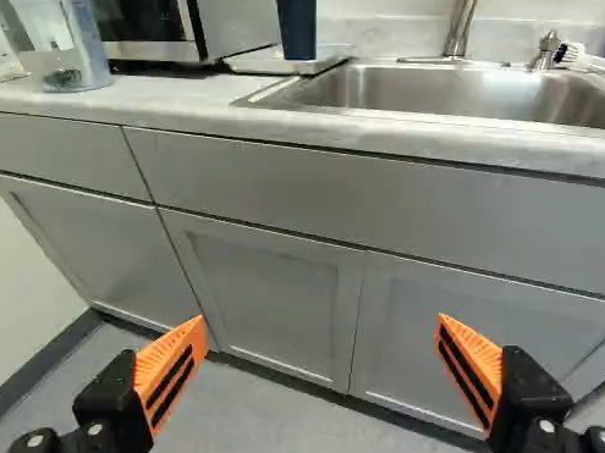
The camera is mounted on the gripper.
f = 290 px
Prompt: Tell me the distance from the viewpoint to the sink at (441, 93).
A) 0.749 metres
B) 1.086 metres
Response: A) 0.749 metres

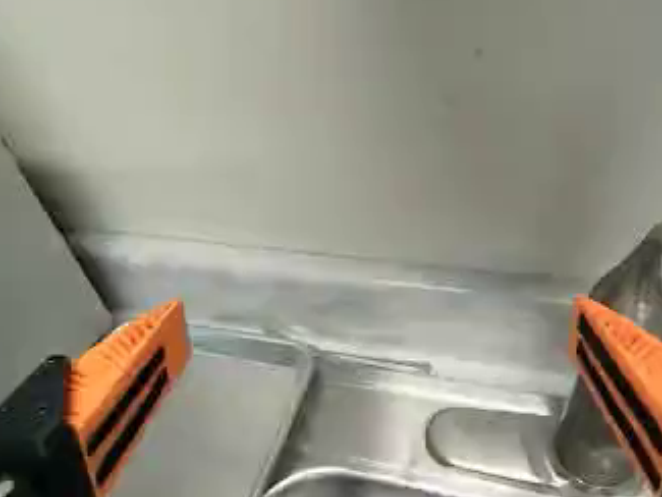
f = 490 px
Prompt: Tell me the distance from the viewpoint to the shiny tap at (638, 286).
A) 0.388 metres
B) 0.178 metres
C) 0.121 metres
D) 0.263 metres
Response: D) 0.263 metres

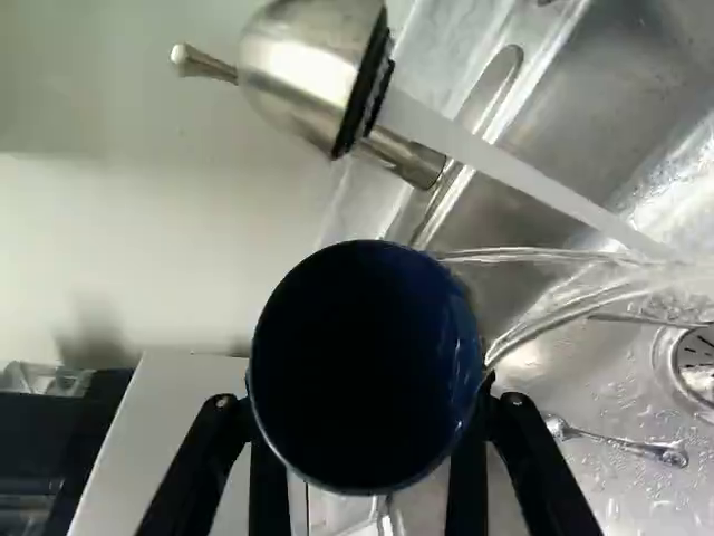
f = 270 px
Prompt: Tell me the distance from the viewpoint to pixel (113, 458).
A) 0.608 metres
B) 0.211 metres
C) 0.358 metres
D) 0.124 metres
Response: C) 0.358 metres

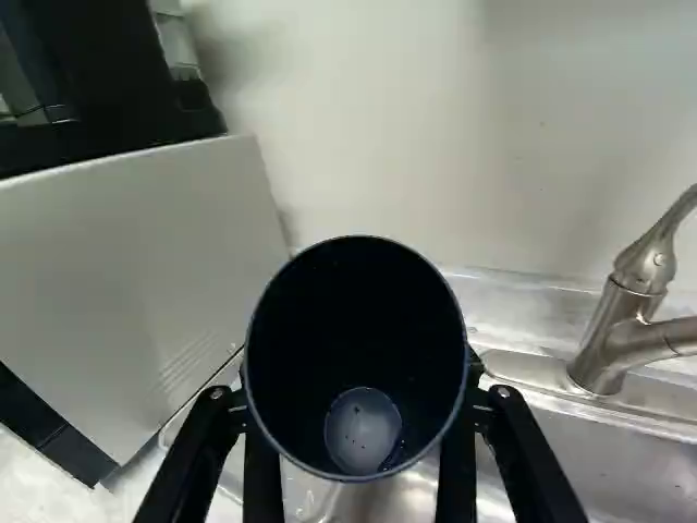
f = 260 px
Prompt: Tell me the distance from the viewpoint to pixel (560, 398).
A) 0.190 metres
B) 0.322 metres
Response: B) 0.322 metres

